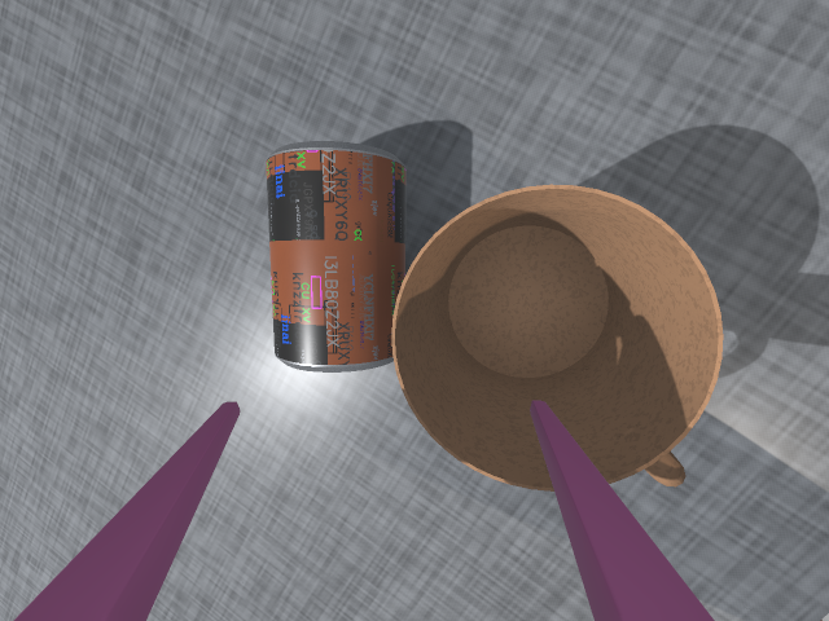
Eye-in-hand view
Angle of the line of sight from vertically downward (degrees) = 16
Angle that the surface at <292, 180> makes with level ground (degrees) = 10
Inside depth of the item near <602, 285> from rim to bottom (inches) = 4
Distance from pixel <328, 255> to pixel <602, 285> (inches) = 6
